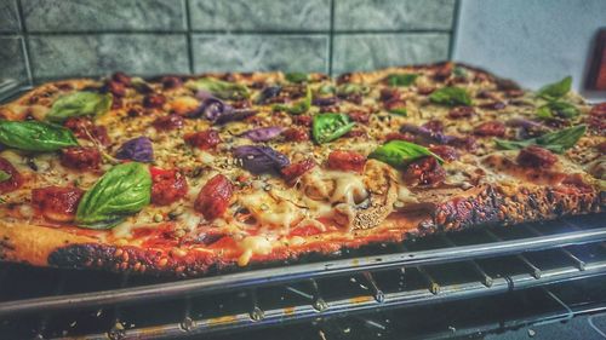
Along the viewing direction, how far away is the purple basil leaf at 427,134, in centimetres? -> 50.5 cm
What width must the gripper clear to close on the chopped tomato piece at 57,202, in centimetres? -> 2.1 cm
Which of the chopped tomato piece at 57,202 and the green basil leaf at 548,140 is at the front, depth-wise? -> the chopped tomato piece
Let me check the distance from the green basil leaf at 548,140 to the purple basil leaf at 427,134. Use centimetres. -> 9.0 cm
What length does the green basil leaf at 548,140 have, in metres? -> 0.066 m
